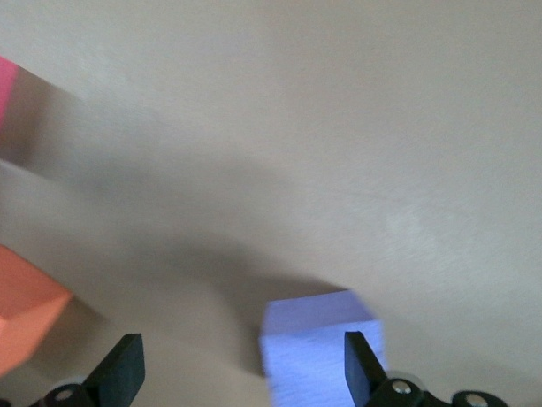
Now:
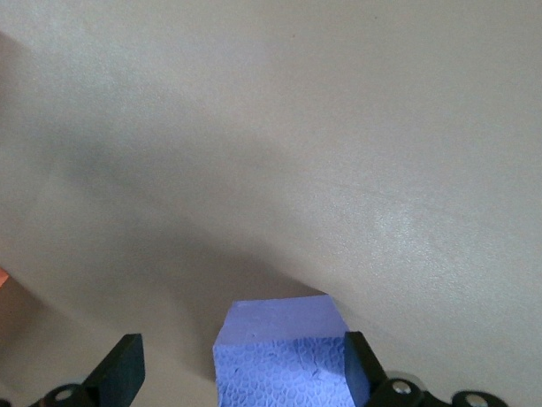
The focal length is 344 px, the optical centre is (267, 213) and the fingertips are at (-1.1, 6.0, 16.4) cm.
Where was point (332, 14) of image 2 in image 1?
[335, 49]
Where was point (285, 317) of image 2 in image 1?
[315, 310]
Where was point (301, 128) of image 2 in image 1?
[316, 147]
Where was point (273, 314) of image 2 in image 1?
[305, 309]
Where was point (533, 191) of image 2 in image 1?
[523, 185]
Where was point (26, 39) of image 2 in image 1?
[76, 90]
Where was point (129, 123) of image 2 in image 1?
[168, 154]
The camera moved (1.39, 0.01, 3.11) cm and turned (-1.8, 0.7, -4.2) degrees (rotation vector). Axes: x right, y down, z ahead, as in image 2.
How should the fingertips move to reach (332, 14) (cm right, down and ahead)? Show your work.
Match in image 1: (335, 49)
Lens distortion: small
Without the rotation = (335, 49) rotated by (1.8, -0.7, 4.2) degrees = (344, 41)
Parallax in y = 41 - 14 = 27 px
Pixels from centre = 41 - 213 = -172 px
Depth = (focal length * move down - pixels from centre * move ahead) / parallax = (344 * 0.01 - (-172) * 3.11) / 27 = (3.44 - (-534.92)) / 27 = 538.36 / 27 = 19.9 cm
Right of the camera ~ 3.8 cm
Down from the camera ~ -11.7 cm
Offset = (right, down, depth) - fingertips = (3.8, -11.7, 19.9) - (-1.1, 6.0, 16.4) = (4.9, -17.7, 3.5) cm
Is that point where the fingertips would close? no
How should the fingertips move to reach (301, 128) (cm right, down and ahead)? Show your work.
Match in image 1: (316, 147)
Lens distortion: small
Without the rotation = (316, 147) rotated by (1.8, -0.7, 4.2) degrees = (317, 140)
Parallax in x = 317 - 301 = 16 px
Pixels from centre = 317 - 267 = 50 px
Depth = (focal length * move right - pixels from centre * move ahead) / parallax = (344 * 1.39 - 50 * 3.11) / 16 = (478.16 - 155.5) / 16 = 322.66 / 16 = 20.2 cm
Right of the camera = (x - centre x) * depth / focal length = (301 - 267) * 20.2 / 344 = 2.0 cm
Down from the camera = (y - centre y) * depth / focal length = (128 - 213) * 20.2 / 344 = -5.0 cm
Offset = (right, down, depth) - fingertips = (2.0, -5.0, 20.2) - (-1.1, 6.0, 16.4) = (3.1, -11.0, 3.8) cm
Is that point where the fingertips would close? no
